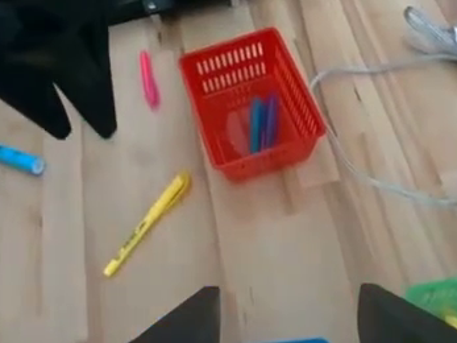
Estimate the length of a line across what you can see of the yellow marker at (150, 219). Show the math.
Actual size ≈ 13.5 cm
Endpoints: (104, 273), (189, 174)
Size in the image = √((189 − 104)² + (273 − 174)²) = 130 px
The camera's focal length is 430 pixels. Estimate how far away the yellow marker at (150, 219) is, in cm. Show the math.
Depth = focal length × actual size ÷ size in the image = 430 × 13.5 ÷ 130 = 44.7 cm
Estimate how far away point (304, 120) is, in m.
0.439
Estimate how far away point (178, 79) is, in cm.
52.1
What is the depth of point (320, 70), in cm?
50.2
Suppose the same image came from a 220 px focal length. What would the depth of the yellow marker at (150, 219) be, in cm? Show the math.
Depth = focal length × actual size ÷ size in the image = 220 × 13.5 ÷ 130 = 22.8 cm
